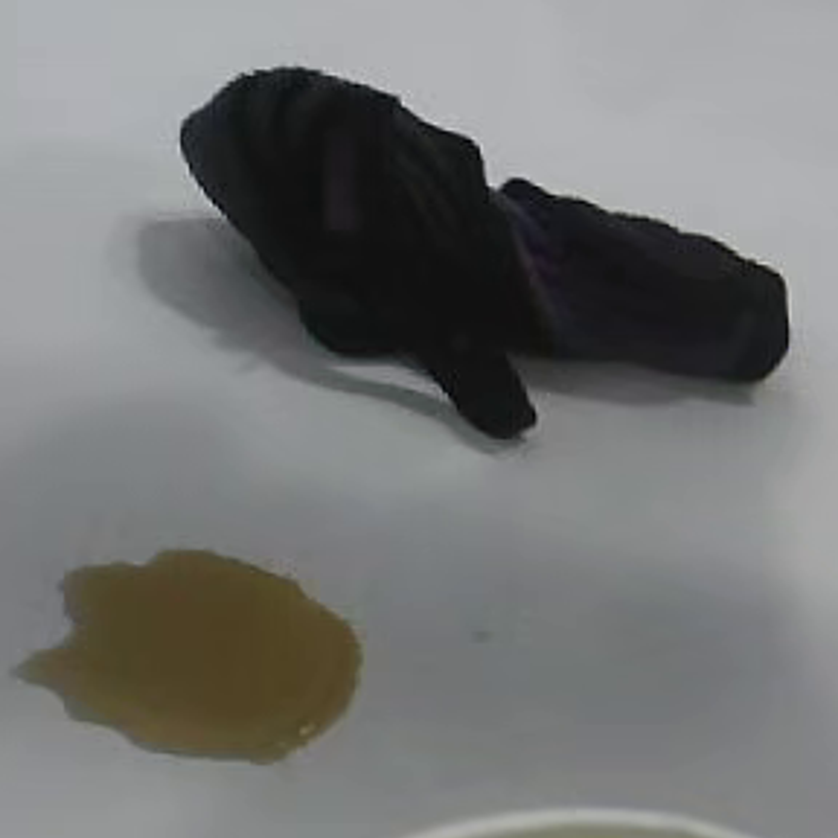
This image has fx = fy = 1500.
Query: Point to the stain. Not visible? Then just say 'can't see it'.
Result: x=202, y=656
